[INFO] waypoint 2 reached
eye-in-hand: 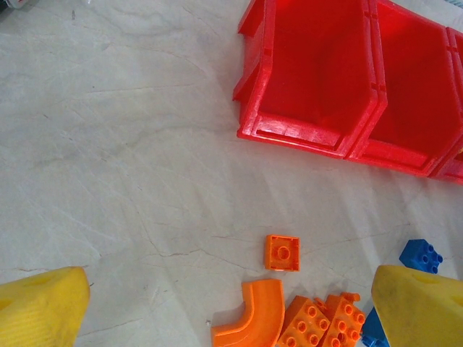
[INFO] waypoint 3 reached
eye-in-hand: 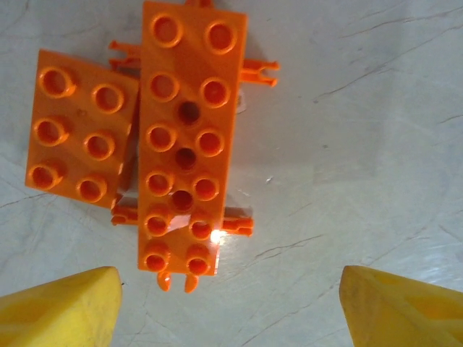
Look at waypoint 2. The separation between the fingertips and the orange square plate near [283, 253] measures 189 millimetres.
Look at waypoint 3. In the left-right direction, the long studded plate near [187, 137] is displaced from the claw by 14 millimetres left.
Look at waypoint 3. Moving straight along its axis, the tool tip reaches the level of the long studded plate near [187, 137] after 23 millimetres.
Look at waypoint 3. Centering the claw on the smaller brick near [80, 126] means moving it 49 millimetres left and 46 millimetres up.
